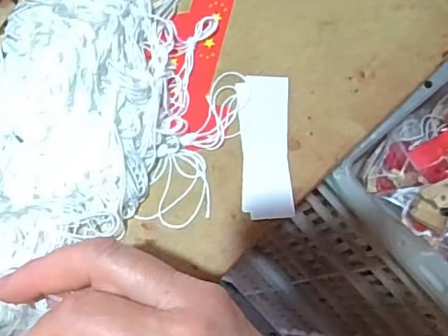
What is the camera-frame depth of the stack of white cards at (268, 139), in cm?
32.0
